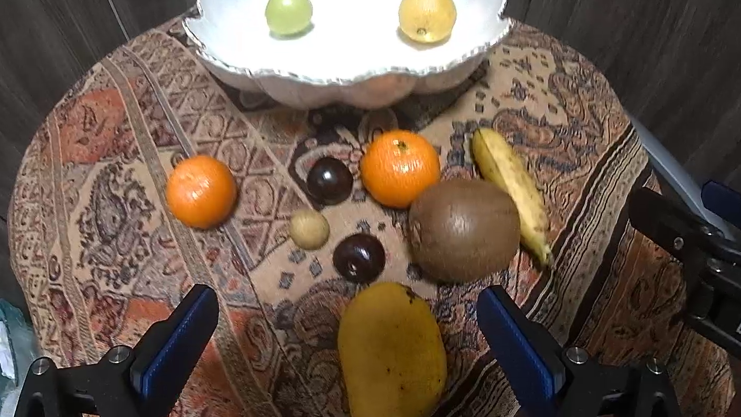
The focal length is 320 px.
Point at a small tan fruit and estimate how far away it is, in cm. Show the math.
Pixel: (309, 228)
Edge pixels: (306, 251), (312, 209)
Span in pixels = sqrt((312 - 306)^2 + (251 - 209)^2) = 42 px
Actual span ≈ 2.4 cm
Depth = focal length * actual span / span in pixels = 320 * 2.4 / 42 = 18.3 cm
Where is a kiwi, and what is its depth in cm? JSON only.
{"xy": [464, 230], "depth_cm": 14.3}
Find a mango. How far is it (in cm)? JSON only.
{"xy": [392, 367], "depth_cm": 12.2}
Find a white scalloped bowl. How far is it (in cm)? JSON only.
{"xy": [226, 13], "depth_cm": 26.4}
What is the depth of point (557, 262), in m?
0.17
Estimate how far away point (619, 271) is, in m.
0.16
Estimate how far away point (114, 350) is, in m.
0.06
